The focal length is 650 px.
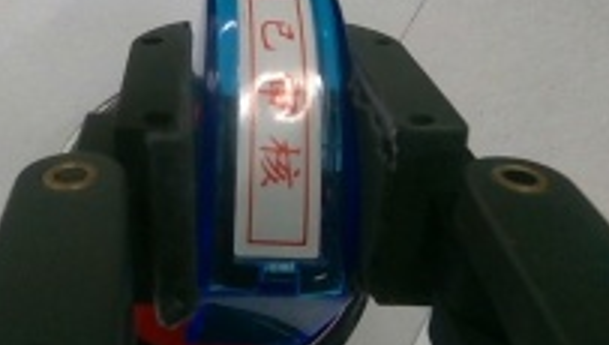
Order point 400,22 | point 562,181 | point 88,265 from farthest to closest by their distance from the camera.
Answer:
point 400,22
point 562,181
point 88,265

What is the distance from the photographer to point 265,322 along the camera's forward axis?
105 mm

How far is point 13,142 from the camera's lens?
0.136 m

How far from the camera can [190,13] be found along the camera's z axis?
0.528 ft

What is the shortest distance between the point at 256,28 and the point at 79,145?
3.3 cm

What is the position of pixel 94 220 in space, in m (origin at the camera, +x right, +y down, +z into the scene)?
(-0.023, 0.005, 0.069)

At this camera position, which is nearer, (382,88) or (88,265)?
(88,265)

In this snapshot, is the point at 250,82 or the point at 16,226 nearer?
the point at 16,226

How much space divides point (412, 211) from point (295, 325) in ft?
0.105

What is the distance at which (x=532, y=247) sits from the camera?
71mm

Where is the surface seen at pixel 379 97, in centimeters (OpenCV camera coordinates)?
(1.0, -1.0, 9.1)

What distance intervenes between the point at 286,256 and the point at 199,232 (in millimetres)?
13

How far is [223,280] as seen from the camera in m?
0.095

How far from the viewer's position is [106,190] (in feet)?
0.243

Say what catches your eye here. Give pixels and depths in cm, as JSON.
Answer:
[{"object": "blue stamp", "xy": [277, 145], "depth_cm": 9.5}]

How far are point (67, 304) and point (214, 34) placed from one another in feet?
0.181

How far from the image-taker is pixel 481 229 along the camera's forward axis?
0.251 ft

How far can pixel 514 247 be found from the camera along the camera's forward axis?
7.1cm
